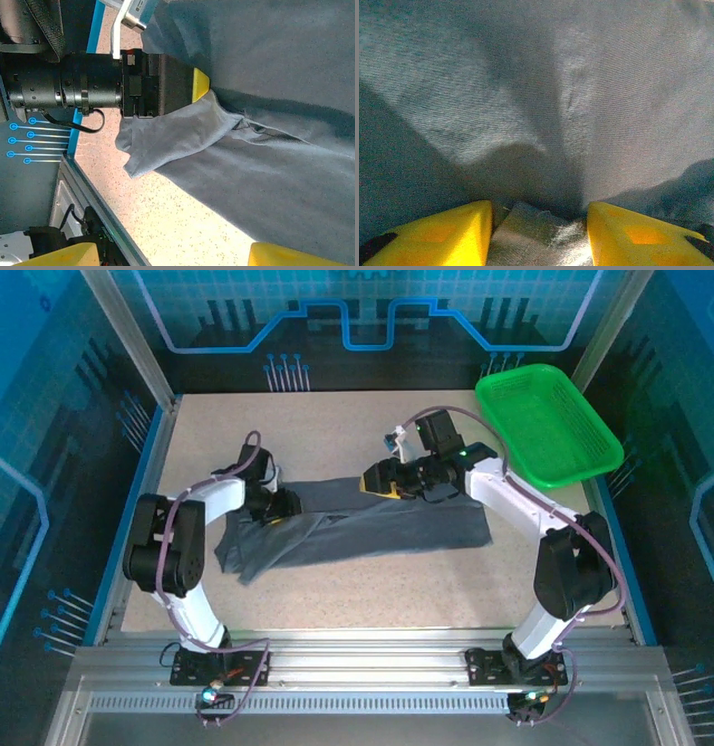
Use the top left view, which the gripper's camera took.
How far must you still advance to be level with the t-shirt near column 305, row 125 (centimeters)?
15.6 centimeters forward.
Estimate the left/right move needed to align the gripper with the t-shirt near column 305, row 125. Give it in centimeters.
About 11.9 centimeters to the right, I think.
